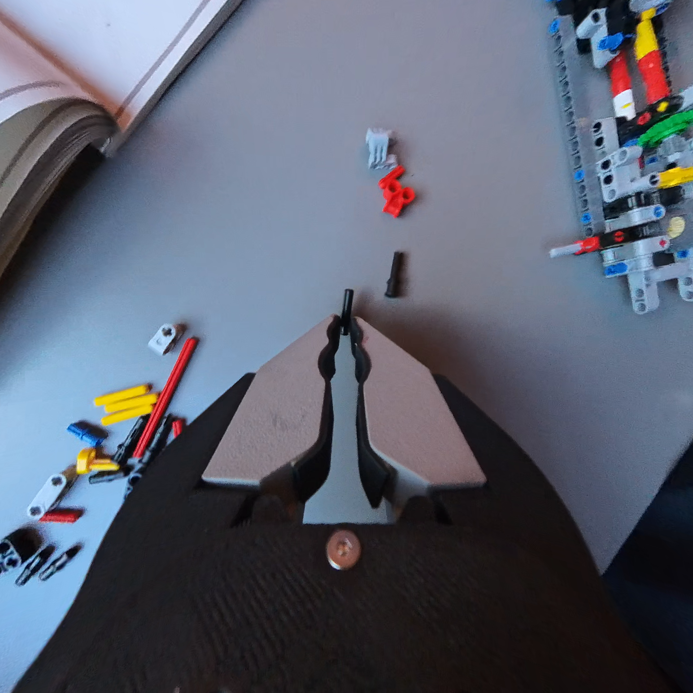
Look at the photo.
What's the z-distance of the thin black pin at (x=346, y=304) from the camera?
Answer: Around 14.8 cm.
Taking 33 cm as the threshold, is the point at (x=251, y=343) beyond it from the camera? (yes/no)
Answer: No.
Please tell me the depth of the point at (x=103, y=168) as seen from the camera.
Answer: Around 13.8 cm.
At what distance from the camera does the point at (x=281, y=412) appear?
Answer: Around 8.1 cm.
